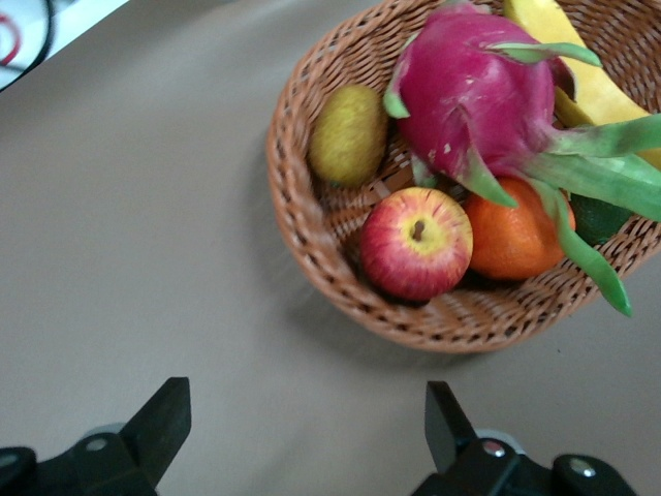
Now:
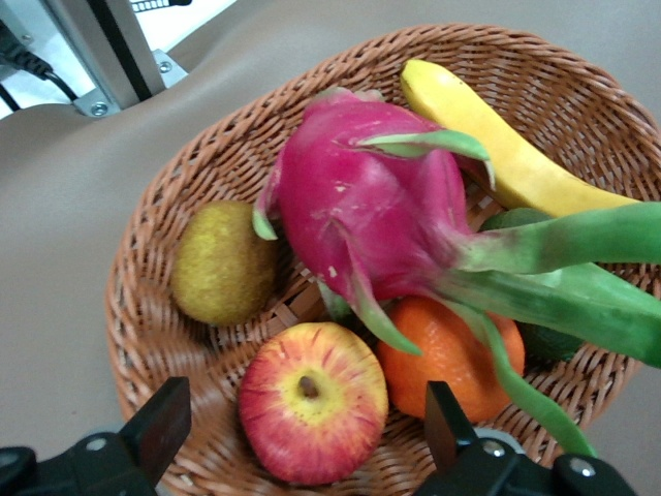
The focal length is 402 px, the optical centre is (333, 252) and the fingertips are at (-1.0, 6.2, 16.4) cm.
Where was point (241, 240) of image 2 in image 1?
[373, 117]
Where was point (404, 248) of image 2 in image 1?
[507, 135]
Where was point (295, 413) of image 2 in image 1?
[410, 246]
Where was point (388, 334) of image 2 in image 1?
[494, 192]
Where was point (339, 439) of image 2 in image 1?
[441, 266]
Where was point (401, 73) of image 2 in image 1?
out of view
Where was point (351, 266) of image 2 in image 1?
[469, 142]
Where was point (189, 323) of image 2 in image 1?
[314, 183]
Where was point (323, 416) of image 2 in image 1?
[430, 250]
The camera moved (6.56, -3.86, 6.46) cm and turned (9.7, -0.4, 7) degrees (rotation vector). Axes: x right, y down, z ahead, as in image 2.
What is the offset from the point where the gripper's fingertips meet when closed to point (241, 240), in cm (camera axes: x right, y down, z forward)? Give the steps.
Same point in image 1: (373, 117)
Lens distortion: small
Corrected for the turn = (373, 117) rotated by (-9.7, 0.4, -7) degrees = (362, 185)
Disparity in x = 362 - 241 = 121 px
Pixels from centre = 362 - 333 = 29 px
Depth = (focal length * move right - pixels from centre * move ahead) / disparity = (402 * 6.56 - 29 * 6.46) / 121 = (2637.12 - 187.34) / 121 = 2449.78 / 121 = 20.2 cm
Right of the camera = (x - centre x) * depth / focal length = (241 - 333) * 20.2 / 402 = -4.6 cm
Down from the camera = (y - centre y) * depth / focal length = (240 - 252) * 20.2 / 402 = -0.6 cm
From the fingertips = (right, down, depth) - fingertips = (-4.6, -0.6, 20.2) - (-1.0, 6.2, 16.4) = (-3.6, -6.8, 3.8) cm
Would the fingertips close on that exact spot? no
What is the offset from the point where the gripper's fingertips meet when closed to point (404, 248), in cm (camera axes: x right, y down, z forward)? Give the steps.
Same point in image 1: (507, 135)
Lens distortion: small
Corrected for the turn = (507, 135) rotated by (-9.7, 0.4, -7) degrees = (493, 186)
Disparity in x = 493 - 404 = 89 px
Pixels from centre = 493 - 333 = 160 px
Depth = (focal length * move right - pixels from centre * move ahead) / disparity = (402 * 6.56 - 160 * 6.46) / 89 = (2637.12 - 1033.6) / 89 = 1603.52 / 89 = 18.0 cm
Right of the camera = (x - centre x) * depth / focal length = (404 - 333) * 18.0 / 402 = 3.2 cm
Down from the camera = (y - centre y) * depth / focal length = (248 - 252) * 18.0 / 402 = -0.2 cm
From the fingertips = (right, down, depth) - fingertips = (3.2, -0.2, 18.0) - (-1.0, 6.2, 16.4) = (4.2, -6.4, 1.6) cm
Would the fingertips close on that exact spot? no
